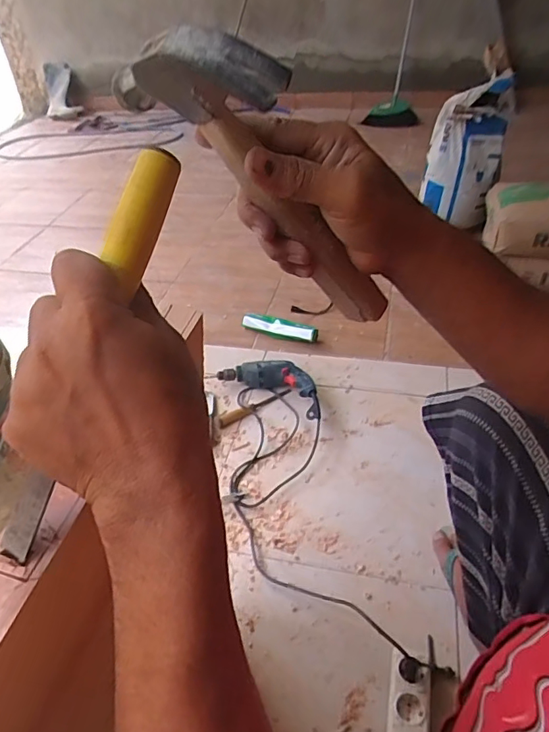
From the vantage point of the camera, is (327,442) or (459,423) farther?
(327,442)

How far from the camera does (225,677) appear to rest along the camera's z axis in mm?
233

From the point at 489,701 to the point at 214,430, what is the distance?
0.897m

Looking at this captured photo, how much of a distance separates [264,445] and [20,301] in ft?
4.008

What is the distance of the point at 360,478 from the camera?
1094 mm

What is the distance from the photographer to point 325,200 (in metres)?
0.316

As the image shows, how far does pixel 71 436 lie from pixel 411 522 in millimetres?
889

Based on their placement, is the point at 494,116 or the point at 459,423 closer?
the point at 459,423

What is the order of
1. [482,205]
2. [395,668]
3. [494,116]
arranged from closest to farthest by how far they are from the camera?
[395,668] < [494,116] < [482,205]

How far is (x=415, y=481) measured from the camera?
107.4 cm

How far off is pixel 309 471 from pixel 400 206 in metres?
0.853

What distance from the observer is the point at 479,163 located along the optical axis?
176.8 cm

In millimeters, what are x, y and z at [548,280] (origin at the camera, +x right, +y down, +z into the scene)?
(869, -273, 1597)

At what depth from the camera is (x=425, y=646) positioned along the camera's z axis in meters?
0.824

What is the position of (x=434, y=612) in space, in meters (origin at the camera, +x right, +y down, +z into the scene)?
(0.278, 0.429, 0.875)

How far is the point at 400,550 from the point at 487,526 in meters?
0.448

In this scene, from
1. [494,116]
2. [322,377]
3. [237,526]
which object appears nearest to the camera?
[237,526]

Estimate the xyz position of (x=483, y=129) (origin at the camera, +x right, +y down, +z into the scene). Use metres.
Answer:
(0.705, -0.798, 1.696)

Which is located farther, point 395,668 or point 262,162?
point 395,668

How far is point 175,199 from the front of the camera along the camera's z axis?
2.504 m

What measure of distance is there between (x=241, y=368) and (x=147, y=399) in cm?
107.7

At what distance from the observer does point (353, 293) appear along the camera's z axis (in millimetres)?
395

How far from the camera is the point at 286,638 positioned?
0.859 m
